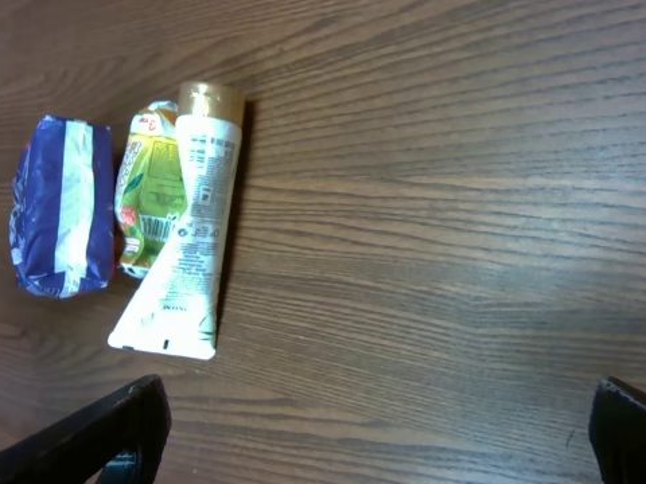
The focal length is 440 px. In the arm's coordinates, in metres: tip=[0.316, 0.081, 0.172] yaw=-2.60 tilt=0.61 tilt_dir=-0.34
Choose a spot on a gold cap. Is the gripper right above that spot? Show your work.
Gold cap: at (209, 100)
Spot straight below the gripper: (502, 307)
Offset right in the picture ≈ -0.199 m
Offset up in the picture ≈ 0.140 m
Picture right, in the arm's axes = (cos(yaw), sin(yaw)) = (cos(-2.60), sin(-2.60)) = (-0.857, -0.516)
Picture up, in the arm's axes = (-sin(yaw), cos(yaw)) = (0.516, -0.857)
Move = offset right * picture right + offset up * picture up = -0.199 * (-0.857, -0.516) + 0.140 * (0.516, -0.857) = (0.243, -0.017) m
Goal = tip + move = (0.316, 0.081) + (0.243, -0.017) = (0.559, 0.064) m
Distance to move = sqrt(0.243^2 + (-0.017)^2) = 0.244 m
Lined up (within 0.02 m)? 0.244 >= 0.02, so no
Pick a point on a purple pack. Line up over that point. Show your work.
Purple pack: at (62, 226)
Spot straight below the gripper: (502, 307)
Offset right in the picture ≈ -0.303 m
Offset up in the picture ≈ 0.048 m
Picture right, in the arm's axes = (cos(yaw), sin(yaw)) = (cos(-2.60), sin(-2.60)) = (-0.857, -0.516)
Picture up, in the arm's axes = (-sin(yaw), cos(yaw)) = (0.516, -0.857)
Move = offset right * picture right + offset up * picture up = -0.303 * (-0.857, -0.516) + 0.048 * (0.516, -0.857) = (0.284, 0.115) m
Goal = tip + move = (0.316, 0.081) + (0.284, 0.115) = (0.600, 0.196) m
Distance to move = sqrt(0.284^2 + 0.115^2) = 0.306 m
Lined up already (within 0.02 m)? 0.306 >= 0.02, so no
